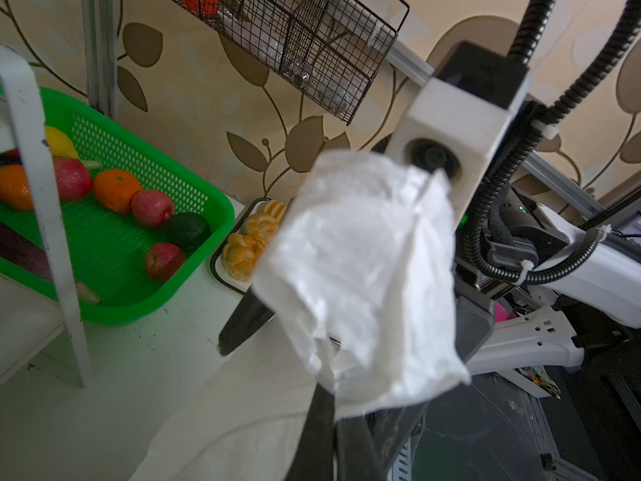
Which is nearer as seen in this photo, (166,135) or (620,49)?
(620,49)

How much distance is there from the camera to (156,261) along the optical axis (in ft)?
1.354

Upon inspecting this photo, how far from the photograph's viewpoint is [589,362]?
0.297 meters

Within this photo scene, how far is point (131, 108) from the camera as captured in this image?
651 millimetres

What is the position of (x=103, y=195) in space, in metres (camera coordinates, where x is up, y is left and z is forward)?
(0.068, 0.343, 0.448)

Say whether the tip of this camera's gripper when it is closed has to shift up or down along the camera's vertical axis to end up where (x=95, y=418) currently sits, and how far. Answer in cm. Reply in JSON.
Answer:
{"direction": "down", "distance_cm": 14.0}

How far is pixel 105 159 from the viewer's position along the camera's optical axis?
0.492m

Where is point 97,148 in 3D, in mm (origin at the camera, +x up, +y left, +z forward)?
(148, 383, 486)

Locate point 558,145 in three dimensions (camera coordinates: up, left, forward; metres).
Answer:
(0.165, -0.443, 0.470)

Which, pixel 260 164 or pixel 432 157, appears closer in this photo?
pixel 432 157

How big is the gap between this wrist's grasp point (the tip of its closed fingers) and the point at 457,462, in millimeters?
573

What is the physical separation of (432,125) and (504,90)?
23mm

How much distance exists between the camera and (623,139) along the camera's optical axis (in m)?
0.441

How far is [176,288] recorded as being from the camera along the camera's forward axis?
0.359 m

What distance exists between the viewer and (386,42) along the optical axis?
42.4 centimetres

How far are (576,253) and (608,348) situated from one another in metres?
0.178

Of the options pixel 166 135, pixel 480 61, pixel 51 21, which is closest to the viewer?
pixel 480 61

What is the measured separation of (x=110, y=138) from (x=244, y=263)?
296 mm

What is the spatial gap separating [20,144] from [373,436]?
0.628 feet

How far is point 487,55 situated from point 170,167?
50.8 cm

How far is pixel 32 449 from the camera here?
29.1 centimetres

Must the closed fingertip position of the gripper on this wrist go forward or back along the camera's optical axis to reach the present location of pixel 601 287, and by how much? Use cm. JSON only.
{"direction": "forward", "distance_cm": 14.0}

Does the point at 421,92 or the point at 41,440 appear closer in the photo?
the point at 421,92

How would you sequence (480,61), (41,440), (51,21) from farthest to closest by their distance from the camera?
(51,21) > (41,440) > (480,61)

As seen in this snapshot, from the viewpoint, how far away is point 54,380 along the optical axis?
12.92 inches

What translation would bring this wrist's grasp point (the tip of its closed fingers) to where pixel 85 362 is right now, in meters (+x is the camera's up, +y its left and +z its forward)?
(-0.069, 0.250, 0.202)

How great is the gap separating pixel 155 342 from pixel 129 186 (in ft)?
0.799
